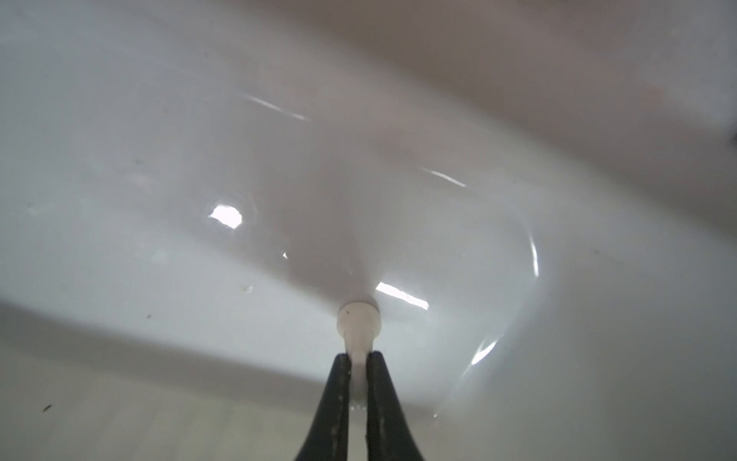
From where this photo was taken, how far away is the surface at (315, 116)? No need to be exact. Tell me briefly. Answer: Approximately 8 cm.
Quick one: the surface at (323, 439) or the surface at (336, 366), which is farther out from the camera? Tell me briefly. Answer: The surface at (336, 366) is the more distant one.
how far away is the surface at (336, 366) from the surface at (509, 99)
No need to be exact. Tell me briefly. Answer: ~10 cm
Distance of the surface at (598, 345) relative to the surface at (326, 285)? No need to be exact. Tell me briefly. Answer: Roughly 9 cm.
